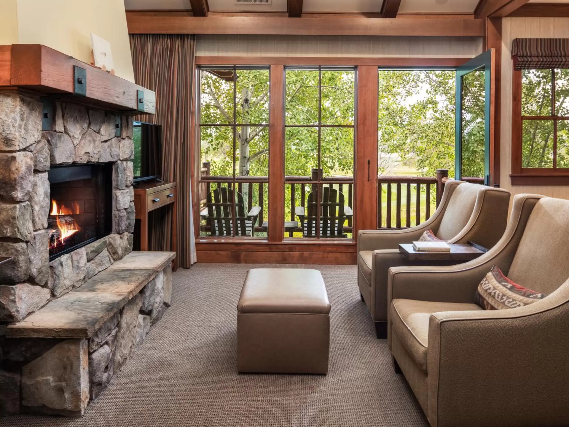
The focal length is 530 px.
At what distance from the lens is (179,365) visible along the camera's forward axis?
2.92 meters

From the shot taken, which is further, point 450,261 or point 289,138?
point 289,138

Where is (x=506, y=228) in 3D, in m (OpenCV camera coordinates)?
(1.23, 0.08, 2.91)

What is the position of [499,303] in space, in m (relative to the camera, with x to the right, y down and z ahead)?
(0.95, 0.40, 2.32)

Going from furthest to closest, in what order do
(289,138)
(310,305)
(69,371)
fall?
(289,138)
(310,305)
(69,371)

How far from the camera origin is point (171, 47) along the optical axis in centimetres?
547

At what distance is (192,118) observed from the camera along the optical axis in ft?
18.1

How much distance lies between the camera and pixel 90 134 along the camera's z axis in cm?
321

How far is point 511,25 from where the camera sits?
526 centimetres

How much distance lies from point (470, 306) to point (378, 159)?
24.8 feet

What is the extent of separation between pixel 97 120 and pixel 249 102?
2671 mm

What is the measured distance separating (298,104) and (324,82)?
163cm

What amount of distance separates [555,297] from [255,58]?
4.26 m

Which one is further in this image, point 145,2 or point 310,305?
point 145,2

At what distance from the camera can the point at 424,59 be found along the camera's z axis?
18.1 ft

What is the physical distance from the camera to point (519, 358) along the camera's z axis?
194cm

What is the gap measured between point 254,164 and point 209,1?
176 cm

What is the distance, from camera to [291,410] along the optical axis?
2.39 m

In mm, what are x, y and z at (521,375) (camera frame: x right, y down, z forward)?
(878, 597, 1946)

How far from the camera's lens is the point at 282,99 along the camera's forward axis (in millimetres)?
5562

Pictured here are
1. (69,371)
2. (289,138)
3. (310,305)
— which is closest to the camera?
(69,371)

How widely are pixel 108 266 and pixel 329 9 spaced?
141 inches

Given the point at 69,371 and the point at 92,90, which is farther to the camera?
the point at 92,90
